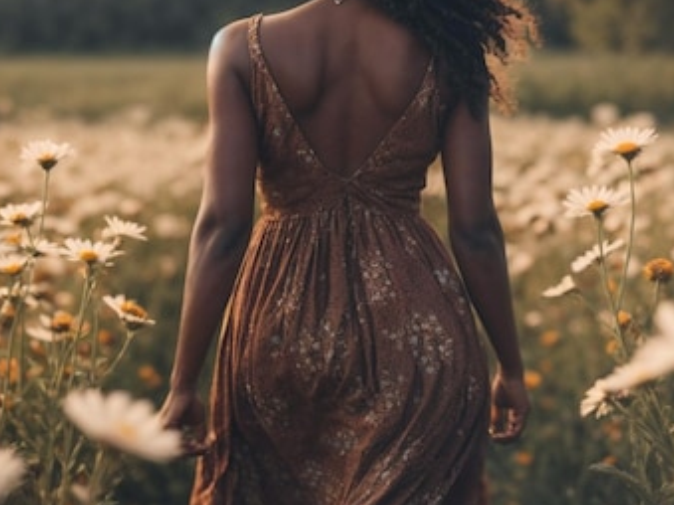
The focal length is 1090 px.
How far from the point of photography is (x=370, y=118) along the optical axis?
2.34 m

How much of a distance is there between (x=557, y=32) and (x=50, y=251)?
37088 millimetres

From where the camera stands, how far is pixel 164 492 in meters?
3.95

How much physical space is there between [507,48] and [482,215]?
1.91ft

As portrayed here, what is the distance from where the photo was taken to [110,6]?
36424 millimetres

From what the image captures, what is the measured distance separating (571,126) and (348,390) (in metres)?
8.67

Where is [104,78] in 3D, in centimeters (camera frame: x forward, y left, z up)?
(2168, 469, 351)

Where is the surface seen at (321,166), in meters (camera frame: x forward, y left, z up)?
(2.37, 0.03, 0.19)

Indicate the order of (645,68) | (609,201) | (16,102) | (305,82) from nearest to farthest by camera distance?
1. (305,82)
2. (609,201)
3. (16,102)
4. (645,68)

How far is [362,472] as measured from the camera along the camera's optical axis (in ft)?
7.62

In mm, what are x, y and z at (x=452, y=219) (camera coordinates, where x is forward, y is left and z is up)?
(2459, -259, 74)

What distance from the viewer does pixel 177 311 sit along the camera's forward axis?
5.06 meters

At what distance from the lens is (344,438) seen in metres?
2.40

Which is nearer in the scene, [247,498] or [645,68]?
[247,498]

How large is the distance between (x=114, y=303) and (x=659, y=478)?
1.61 meters

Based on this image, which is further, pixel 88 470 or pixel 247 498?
pixel 88 470

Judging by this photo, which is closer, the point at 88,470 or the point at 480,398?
the point at 480,398

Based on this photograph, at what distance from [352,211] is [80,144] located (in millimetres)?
6449

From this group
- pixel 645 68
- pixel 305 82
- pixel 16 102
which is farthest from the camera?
pixel 645 68

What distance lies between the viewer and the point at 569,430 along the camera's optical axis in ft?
13.8

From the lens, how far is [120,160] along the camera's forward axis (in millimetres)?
7214

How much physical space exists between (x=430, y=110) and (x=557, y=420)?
241 cm

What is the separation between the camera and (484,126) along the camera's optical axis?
7.86ft
